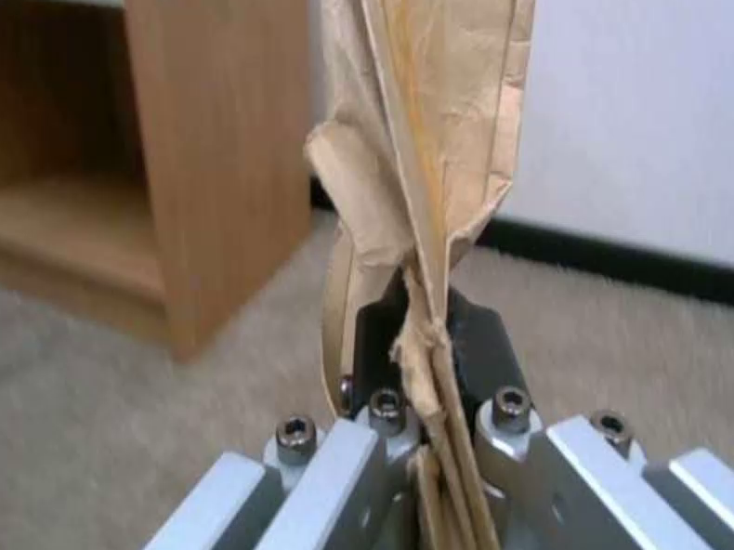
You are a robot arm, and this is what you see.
The depth of the brown paper located at 426,103 is 12.4 cm.
The picture puts pixel 725,102 at a depth of 57.8 cm.
In camera coordinates, pixel 548,179 has a depth of 68.2 cm.
From where the picture was taken, pixel 597,272 is about 69.3 cm away.
Measured from the camera, pixel 588,115 is 63.9 cm away.
The distance between the lens and pixel 645,5 is 58.1 cm.
